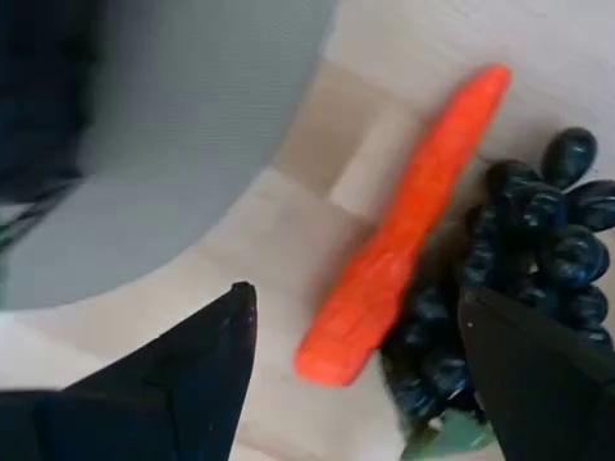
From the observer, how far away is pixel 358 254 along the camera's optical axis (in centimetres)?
17.2

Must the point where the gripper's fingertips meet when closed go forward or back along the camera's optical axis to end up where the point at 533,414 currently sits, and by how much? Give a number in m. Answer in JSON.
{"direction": "back", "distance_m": 0.034}

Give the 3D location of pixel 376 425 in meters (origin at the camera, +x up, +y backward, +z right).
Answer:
(-0.111, -0.233, 0.039)

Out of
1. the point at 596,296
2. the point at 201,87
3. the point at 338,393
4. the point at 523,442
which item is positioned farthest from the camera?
the point at 338,393

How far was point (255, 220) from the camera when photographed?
0.186m

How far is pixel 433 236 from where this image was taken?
0.174 meters

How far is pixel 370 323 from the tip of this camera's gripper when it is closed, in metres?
0.066

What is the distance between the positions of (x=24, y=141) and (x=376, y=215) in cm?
13.1

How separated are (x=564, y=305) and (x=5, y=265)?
248 millimetres

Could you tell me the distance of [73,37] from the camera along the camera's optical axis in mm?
142

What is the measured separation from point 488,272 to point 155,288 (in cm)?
15.4

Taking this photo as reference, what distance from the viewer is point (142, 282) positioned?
0.207 meters

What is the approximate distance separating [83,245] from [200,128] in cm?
8.6

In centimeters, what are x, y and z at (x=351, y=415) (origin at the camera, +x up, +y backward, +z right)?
(-10.4, -23.1, 2.5)

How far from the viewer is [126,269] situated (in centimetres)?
20.5

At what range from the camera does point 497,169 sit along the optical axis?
0.155 m

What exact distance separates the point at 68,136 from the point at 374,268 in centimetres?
12.5

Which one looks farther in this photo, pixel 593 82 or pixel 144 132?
pixel 144 132

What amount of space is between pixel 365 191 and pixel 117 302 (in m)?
0.140

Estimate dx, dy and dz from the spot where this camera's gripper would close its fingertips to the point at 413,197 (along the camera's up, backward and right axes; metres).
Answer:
(0.031, -0.048, 0.026)

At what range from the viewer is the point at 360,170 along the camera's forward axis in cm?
17.1

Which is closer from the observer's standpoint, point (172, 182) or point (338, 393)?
point (172, 182)

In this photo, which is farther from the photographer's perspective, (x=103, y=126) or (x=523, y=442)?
(x=103, y=126)

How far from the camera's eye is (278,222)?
185 millimetres

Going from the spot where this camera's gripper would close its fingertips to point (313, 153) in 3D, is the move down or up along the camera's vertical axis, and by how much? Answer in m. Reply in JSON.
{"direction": "up", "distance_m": 0.050}

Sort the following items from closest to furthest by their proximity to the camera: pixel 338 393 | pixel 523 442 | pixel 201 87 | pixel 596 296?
pixel 523 442
pixel 596 296
pixel 201 87
pixel 338 393

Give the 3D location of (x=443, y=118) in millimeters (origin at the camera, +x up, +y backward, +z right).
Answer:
(41, -150, 50)
